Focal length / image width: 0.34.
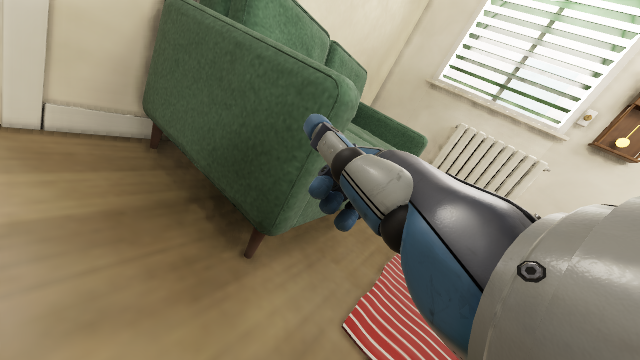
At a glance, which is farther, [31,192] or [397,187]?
[31,192]

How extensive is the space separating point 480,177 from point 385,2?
163.8 cm

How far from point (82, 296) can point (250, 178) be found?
1.321 ft

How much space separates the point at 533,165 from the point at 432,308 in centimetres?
248.5

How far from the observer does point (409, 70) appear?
2.400m

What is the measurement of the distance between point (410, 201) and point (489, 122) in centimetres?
254.2

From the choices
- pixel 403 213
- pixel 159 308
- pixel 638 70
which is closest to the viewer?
pixel 403 213

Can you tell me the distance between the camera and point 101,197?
0.683 m

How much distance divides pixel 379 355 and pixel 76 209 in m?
0.902

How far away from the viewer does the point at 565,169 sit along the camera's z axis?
185.3 centimetres

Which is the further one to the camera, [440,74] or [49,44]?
[440,74]

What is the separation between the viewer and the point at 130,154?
0.917 metres

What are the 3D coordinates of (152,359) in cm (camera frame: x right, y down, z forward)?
(-30.8, 33.0, 43.3)

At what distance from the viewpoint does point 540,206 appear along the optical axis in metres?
1.942

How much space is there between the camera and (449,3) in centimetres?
218.8

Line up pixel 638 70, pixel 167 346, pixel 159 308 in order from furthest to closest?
pixel 638 70 > pixel 159 308 > pixel 167 346

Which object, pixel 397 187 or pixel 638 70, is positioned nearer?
pixel 397 187

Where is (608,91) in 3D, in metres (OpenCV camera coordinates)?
(2.100, -0.644, 1.713)

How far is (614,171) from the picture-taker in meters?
1.721

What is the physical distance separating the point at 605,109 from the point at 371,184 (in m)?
2.695

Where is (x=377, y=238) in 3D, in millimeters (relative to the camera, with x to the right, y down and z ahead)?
(319, 324, 1304)

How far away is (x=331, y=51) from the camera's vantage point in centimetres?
130.8

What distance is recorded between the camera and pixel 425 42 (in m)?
2.310
